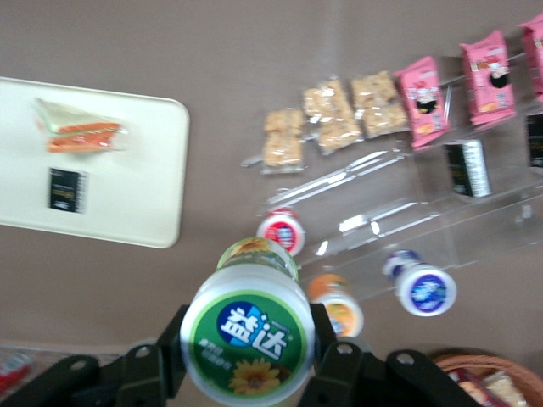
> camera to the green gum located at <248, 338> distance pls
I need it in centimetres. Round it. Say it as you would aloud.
Twelve centimetres
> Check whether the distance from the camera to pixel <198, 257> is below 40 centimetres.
No
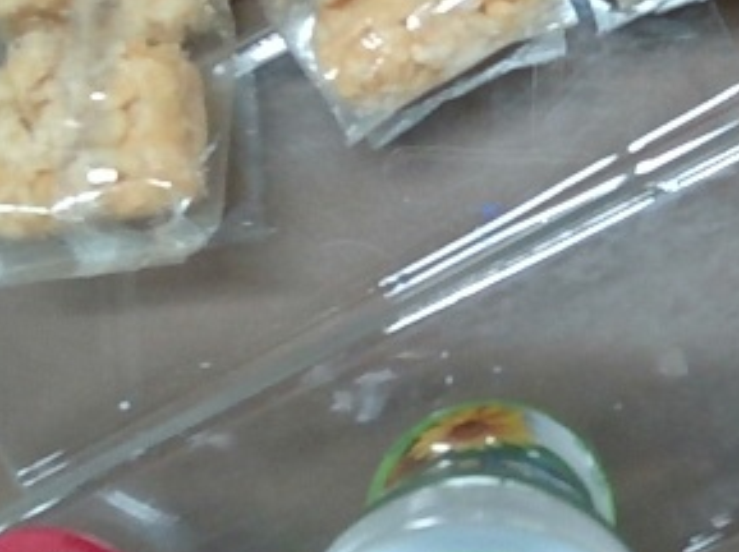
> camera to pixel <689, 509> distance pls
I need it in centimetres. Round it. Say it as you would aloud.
Twenty-eight centimetres
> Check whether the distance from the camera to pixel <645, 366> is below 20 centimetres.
No
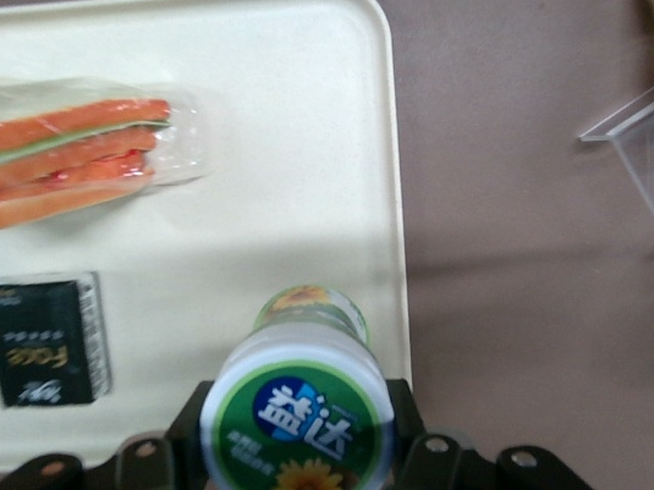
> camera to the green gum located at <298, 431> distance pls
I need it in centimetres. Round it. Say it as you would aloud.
Thirteen centimetres
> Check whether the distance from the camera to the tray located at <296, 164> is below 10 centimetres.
No
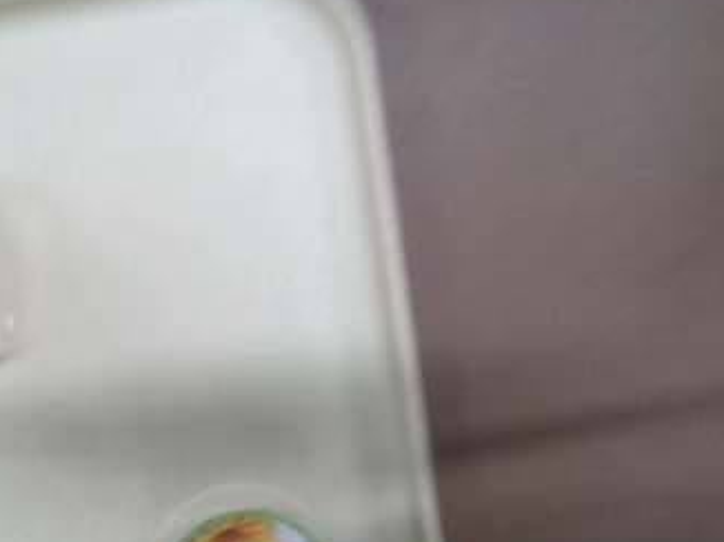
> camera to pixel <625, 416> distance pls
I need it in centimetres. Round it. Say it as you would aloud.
Twenty-five centimetres
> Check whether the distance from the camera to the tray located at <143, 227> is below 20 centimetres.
No
